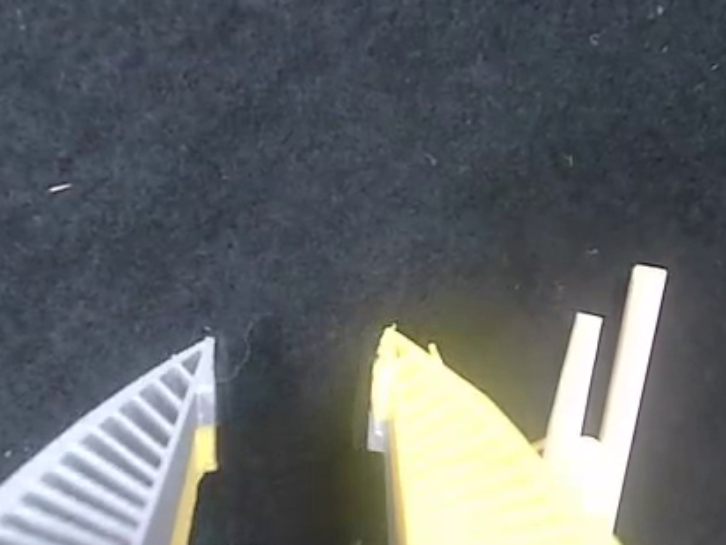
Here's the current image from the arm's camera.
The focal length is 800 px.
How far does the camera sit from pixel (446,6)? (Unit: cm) Roughly 13.6 centimetres from the viewpoint.
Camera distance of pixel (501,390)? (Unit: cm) It's 14.5 centimetres away.
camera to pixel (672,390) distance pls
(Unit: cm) It's about 15.3 centimetres away.
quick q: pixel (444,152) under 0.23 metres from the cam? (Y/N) Y
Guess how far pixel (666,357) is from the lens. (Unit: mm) Approximately 153 millimetres.
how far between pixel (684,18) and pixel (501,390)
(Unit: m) I get 0.074 metres.
